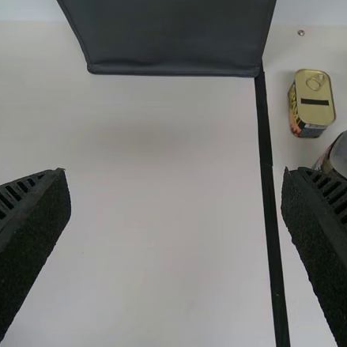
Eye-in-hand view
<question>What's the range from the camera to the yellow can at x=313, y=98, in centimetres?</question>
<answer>roughly 47.4 centimetres</answer>
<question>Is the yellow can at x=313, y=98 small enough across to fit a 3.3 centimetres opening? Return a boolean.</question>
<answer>false</answer>
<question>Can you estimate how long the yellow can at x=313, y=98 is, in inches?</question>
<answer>roughly 4.4 inches</answer>
